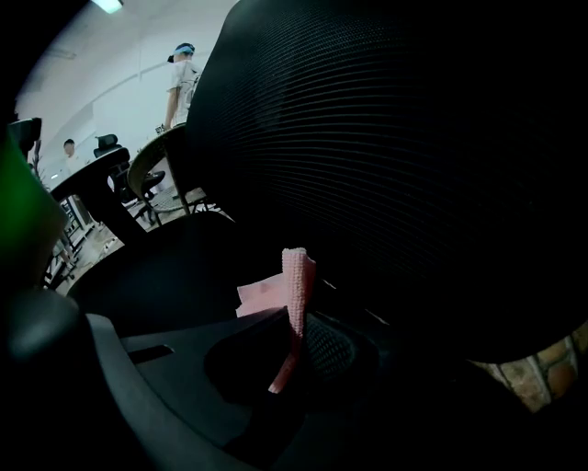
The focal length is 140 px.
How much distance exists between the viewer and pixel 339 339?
0.066 meters

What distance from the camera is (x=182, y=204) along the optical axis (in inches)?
18.80

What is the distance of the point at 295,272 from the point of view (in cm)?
10.2

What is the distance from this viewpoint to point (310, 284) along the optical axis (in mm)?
103

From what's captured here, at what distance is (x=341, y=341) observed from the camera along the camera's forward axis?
65mm

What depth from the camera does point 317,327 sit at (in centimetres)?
8.7

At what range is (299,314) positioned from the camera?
10.1 cm

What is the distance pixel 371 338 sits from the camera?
5.5 centimetres
